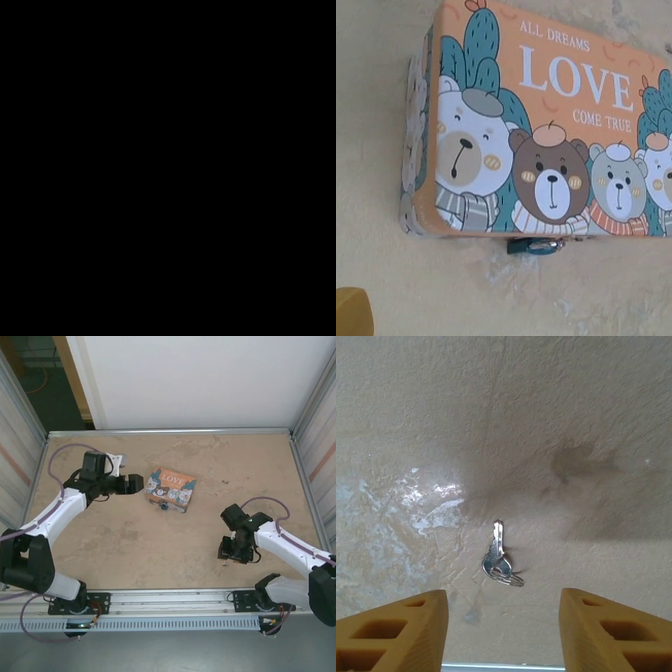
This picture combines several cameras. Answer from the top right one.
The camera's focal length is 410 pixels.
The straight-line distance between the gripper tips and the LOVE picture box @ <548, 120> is 14 cm.
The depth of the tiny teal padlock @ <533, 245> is 25 cm.
